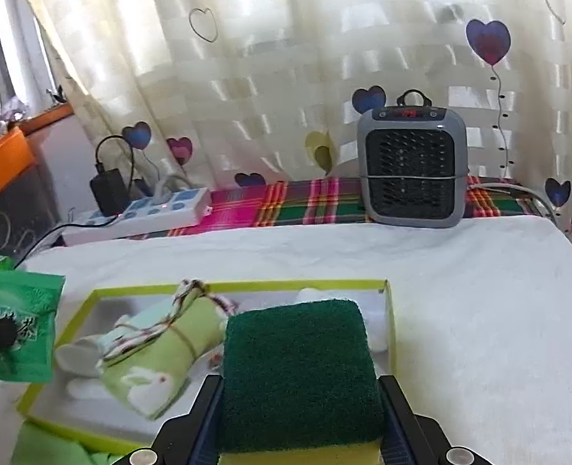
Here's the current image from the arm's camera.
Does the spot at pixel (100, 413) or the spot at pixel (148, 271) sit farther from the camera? The spot at pixel (148, 271)
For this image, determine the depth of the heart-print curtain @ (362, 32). Around 41.8 centimeters
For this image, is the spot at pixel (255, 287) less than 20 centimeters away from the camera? Nope
